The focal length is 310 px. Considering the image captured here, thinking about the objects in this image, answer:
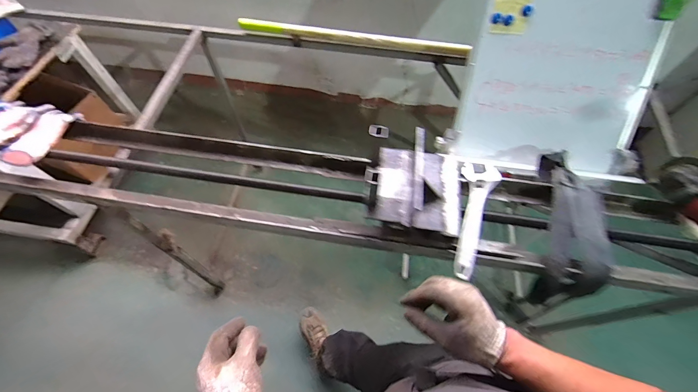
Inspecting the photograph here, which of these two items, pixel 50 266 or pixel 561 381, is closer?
pixel 561 381

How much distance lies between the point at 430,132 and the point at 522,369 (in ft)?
5.549

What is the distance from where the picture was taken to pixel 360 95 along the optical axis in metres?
2.049

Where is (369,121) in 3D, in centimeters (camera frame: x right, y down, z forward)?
(13.6, -49.7, 206.0)

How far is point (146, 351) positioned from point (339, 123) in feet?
5.120

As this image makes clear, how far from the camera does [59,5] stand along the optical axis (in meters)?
1.609

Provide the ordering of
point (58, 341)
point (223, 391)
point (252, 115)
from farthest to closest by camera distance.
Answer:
point (252, 115), point (58, 341), point (223, 391)

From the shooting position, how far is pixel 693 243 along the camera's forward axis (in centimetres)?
67.1

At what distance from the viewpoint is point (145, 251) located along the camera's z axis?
154.9 centimetres

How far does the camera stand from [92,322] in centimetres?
127.9

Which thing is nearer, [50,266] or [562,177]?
[562,177]

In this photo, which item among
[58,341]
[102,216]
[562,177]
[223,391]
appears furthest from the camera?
[102,216]

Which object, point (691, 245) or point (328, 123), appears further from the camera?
point (328, 123)

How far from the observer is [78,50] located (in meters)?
1.343

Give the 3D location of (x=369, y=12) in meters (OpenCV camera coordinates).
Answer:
(0.113, -1.012, 1.713)

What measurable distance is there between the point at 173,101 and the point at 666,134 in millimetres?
2310

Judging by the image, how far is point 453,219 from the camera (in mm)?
632

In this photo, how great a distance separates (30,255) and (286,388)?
1266 millimetres

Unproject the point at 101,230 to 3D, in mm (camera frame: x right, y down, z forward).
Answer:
(-1217, 169, 1529)

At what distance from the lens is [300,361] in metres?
1.349

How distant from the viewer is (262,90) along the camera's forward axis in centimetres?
198.7

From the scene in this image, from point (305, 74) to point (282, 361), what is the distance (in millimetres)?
1569

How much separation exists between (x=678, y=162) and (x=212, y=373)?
1035 millimetres
